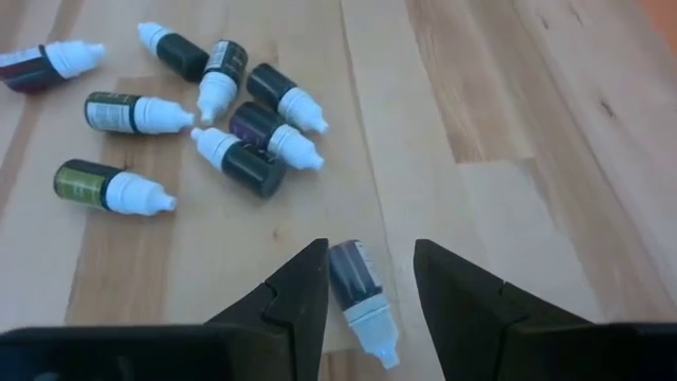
**What's the camera depth reading for the spot at pixel (458,126)?**
18.8 cm from the camera.

**I need to know if the spot at pixel (150,59) is closer than 40 cm to the camera. (Y/N)**
Y

**How far into the scene is the spot at pixel (159,69), counting from the camera?**
19.5 cm or so.

**From the camera, how far is the spot at pixel (185,252)?**
Roughly 14.8 cm.

**how far is it the spot at pixel (138,310) to the spot at pixel (458,126)**
Best guess: 17.5 cm.

